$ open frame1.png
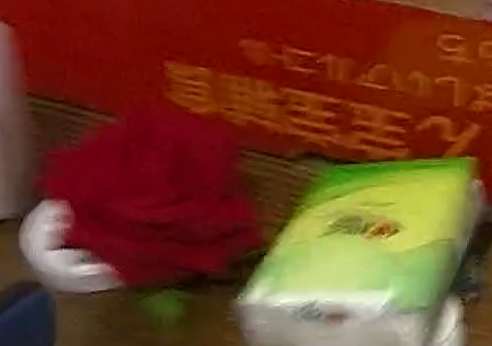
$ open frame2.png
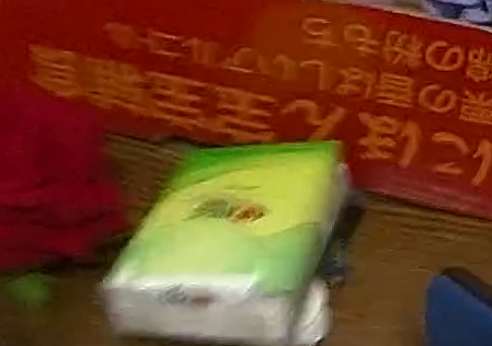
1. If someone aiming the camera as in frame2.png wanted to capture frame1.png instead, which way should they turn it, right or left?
Left.
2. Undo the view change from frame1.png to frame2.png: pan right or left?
Left.
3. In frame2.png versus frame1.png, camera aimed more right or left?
Right.
